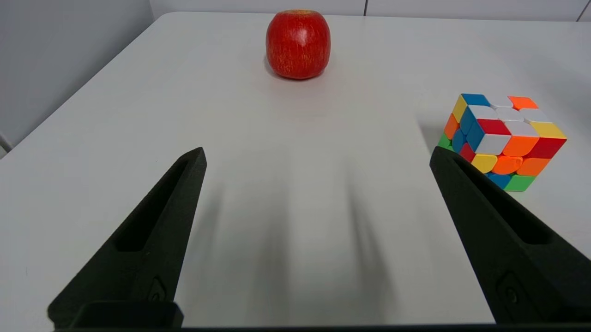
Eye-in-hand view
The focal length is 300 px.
(1) Which lies at a shorter distance from the camera: pixel x=303, y=104 or the puzzle cube at pixel x=503, y=140?
Solution: The puzzle cube at pixel x=503, y=140, it seems.
(2) I need the actual distance from pixel x=303, y=104 to the puzzle cube at pixel x=503, y=140, not the on-screen one.
Solution: approx 19.0 cm
(3) Is the gap between the camera and pixel x=301, y=222 smaller than 9 cm? Answer yes or no.
Solution: no
(4) Pixel x=372, y=171 or pixel x=326, y=317, which one's closer?
Solution: Pixel x=326, y=317.
